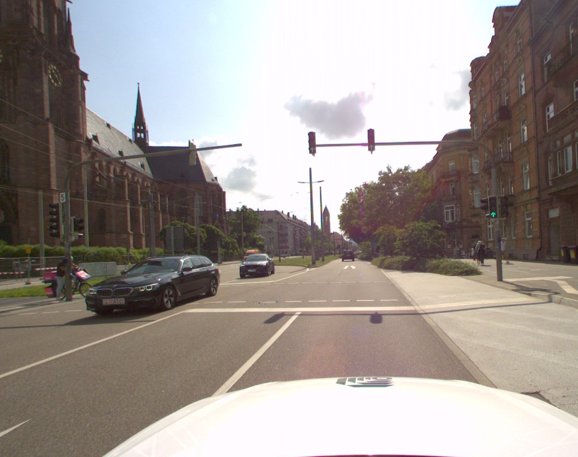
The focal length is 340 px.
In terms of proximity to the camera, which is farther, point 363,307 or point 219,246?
point 219,246

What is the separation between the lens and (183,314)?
29.0 ft

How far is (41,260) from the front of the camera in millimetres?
42242

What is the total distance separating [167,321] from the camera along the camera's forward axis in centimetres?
816

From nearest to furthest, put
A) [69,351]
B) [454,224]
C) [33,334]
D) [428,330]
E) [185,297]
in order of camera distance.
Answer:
[428,330]
[69,351]
[33,334]
[185,297]
[454,224]

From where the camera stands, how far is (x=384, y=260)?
27.9 m

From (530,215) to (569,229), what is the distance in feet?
20.5

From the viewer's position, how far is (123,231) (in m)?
65.8

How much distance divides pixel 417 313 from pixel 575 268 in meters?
12.2

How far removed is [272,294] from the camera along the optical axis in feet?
39.7

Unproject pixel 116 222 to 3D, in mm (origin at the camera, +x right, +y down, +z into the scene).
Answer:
(-28027, -785, 65584)

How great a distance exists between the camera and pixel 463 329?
18.3 feet

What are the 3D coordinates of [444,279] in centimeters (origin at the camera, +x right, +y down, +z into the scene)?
(660, 215, 1336)

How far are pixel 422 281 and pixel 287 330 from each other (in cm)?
908

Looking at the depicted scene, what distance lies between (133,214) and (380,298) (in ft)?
224

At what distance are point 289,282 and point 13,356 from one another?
11462 mm

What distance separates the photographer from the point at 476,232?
45.4 m

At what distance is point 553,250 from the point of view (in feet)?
67.4

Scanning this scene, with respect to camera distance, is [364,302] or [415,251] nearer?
[364,302]

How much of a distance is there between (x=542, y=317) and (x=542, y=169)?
21354 mm

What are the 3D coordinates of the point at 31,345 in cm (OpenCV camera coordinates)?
(-438, 207, 700)

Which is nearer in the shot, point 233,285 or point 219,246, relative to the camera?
point 233,285

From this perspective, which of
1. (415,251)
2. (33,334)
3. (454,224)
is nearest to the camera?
(33,334)
